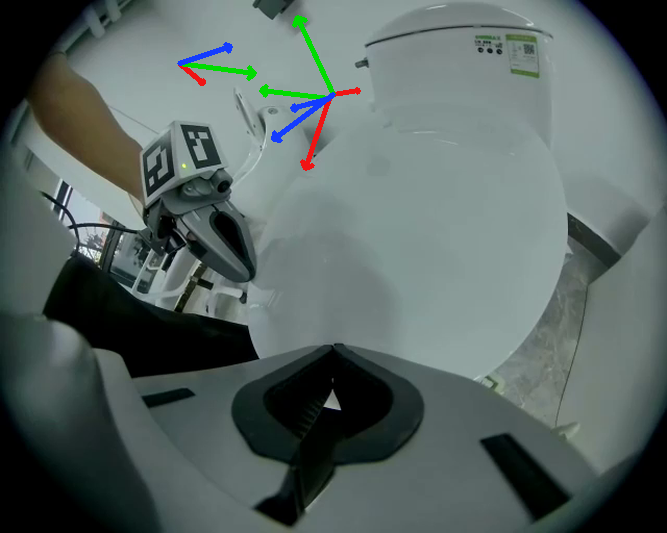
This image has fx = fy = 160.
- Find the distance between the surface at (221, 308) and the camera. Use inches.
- Approx. 36.4 inches
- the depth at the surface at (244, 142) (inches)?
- Approx. 41.9 inches
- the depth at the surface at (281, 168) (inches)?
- Approx. 30.0 inches
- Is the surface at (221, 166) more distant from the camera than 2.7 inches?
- Yes
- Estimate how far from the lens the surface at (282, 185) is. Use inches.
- Approx. 32.9 inches
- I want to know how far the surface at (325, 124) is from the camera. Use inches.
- Approx. 31.7 inches
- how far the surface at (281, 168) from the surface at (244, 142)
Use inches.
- Approx. 32.7 inches
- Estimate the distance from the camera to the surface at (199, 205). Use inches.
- Approx. 5.3 inches
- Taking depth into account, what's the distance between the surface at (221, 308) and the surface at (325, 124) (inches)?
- Approx. 55.2 inches
